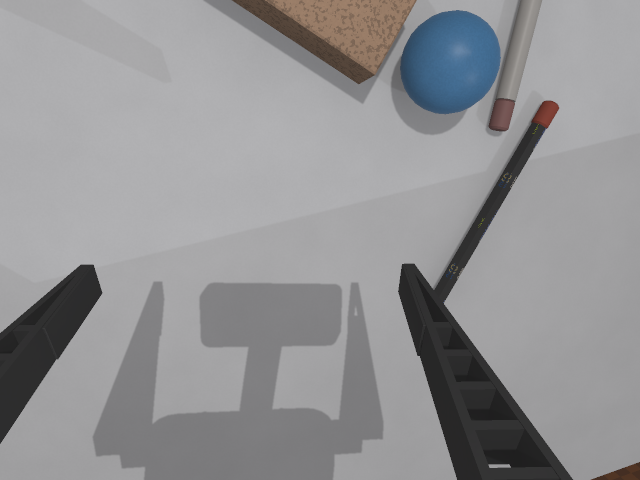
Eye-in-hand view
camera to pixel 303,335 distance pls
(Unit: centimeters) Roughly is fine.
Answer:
21 centimeters
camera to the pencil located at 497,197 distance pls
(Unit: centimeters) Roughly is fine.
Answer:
21 centimeters
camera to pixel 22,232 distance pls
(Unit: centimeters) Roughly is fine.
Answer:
18 centimeters
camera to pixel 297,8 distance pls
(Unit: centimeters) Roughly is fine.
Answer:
16 centimeters
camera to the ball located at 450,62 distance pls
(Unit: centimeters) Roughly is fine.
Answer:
16 centimeters
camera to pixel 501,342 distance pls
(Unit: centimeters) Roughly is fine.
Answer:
23 centimeters
